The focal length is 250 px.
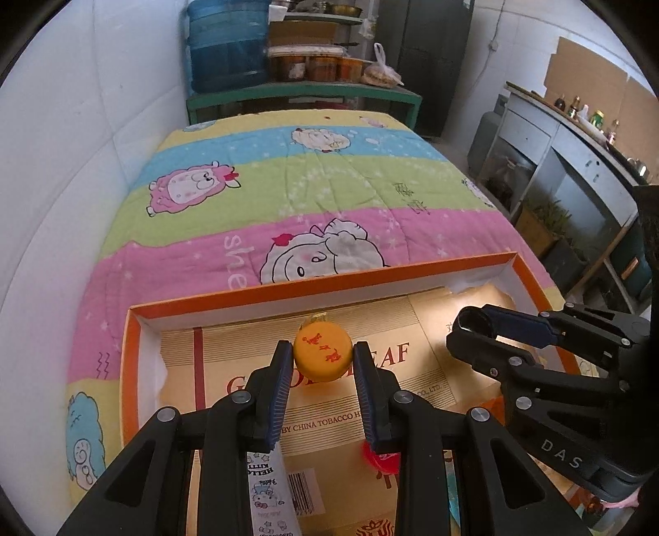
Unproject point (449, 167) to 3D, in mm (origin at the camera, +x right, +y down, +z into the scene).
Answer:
(199, -184, 340)

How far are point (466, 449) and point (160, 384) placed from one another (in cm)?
16.1

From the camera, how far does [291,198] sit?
0.24 meters

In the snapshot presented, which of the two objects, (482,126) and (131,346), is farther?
(482,126)

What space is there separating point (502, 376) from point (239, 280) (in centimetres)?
17.5

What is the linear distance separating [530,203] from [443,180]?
3.543 feet

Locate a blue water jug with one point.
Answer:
[225,45]

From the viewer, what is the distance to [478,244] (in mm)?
230

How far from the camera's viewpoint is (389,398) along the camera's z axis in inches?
3.18

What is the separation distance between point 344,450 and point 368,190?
0.24m

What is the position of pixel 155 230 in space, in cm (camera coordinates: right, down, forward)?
(-16.4, -5.1, 20.5)

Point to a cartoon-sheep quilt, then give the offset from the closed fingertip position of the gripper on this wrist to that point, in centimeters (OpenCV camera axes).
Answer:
(313, 186), offset (-1.1, -13.8, 12.8)

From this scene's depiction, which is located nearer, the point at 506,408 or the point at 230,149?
the point at 506,408

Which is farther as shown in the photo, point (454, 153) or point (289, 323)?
point (454, 153)

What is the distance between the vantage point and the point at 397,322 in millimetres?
165

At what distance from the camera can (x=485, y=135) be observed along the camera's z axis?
3.757ft

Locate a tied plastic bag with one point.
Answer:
(381, 72)

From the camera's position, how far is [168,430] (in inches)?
2.25

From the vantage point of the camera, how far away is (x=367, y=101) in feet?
5.84

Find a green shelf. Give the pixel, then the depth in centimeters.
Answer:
(305, 93), 63.7 centimeters

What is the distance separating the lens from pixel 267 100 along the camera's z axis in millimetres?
1067
